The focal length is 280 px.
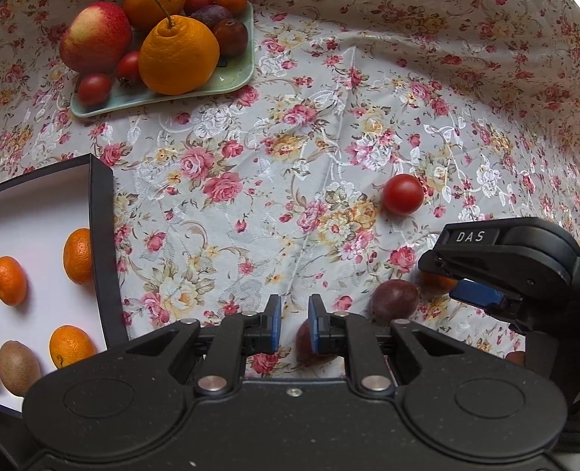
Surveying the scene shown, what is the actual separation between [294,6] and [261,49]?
69mm

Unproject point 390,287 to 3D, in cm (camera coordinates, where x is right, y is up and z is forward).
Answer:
(7.2, -3.7, 18.9)

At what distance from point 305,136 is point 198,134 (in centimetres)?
8.7

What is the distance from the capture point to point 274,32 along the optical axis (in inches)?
8.94

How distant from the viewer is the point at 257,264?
199 millimetres

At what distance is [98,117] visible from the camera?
0.194 metres

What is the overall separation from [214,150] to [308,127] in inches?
3.08

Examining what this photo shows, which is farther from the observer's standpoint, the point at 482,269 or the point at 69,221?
the point at 69,221

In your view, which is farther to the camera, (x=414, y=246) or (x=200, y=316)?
(x=414, y=246)

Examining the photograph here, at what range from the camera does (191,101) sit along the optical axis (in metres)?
0.208

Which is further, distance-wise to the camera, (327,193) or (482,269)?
(327,193)

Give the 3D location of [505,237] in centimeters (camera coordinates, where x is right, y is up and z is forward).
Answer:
(9.0, -0.1, 9.1)

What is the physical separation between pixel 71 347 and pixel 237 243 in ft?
0.498

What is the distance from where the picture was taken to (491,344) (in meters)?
0.222

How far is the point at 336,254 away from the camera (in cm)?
20.9

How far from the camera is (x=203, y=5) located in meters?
0.196

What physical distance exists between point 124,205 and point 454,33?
370 mm

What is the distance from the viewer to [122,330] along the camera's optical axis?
0.551 feet

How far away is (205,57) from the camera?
0.171 meters

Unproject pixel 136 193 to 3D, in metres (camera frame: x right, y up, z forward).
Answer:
(-0.120, 0.032, 0.192)

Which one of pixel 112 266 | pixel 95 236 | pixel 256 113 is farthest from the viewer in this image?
pixel 256 113

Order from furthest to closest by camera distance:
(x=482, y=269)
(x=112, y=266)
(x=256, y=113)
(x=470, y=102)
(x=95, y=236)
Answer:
(x=470, y=102) > (x=256, y=113) > (x=112, y=266) > (x=95, y=236) > (x=482, y=269)

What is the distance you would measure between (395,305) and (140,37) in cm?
33.6
